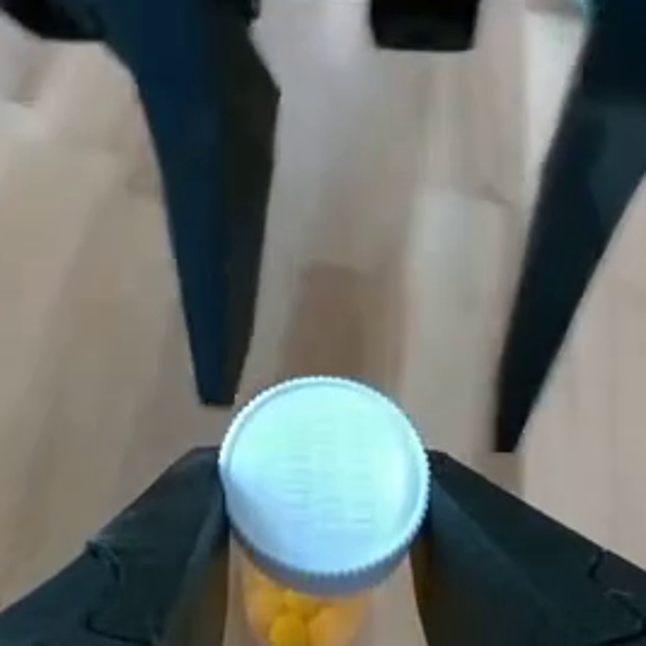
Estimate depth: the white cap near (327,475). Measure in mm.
Approximately 91 mm.
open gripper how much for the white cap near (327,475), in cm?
Approximately 2.4 cm.
